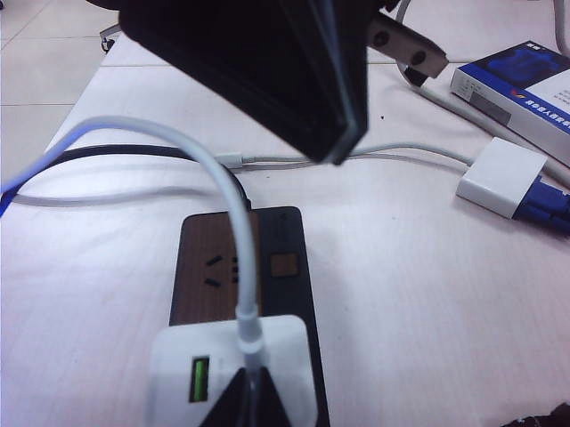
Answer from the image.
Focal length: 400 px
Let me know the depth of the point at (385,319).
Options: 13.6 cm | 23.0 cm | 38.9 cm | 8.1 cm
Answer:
23.0 cm
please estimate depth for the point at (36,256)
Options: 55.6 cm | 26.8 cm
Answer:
26.8 cm
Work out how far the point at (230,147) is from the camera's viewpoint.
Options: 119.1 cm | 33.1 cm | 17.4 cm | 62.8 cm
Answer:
33.1 cm
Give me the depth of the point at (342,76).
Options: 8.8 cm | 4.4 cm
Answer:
8.8 cm
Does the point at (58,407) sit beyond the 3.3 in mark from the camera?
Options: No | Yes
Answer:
Yes
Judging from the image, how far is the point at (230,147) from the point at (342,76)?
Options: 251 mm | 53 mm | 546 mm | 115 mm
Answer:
251 mm
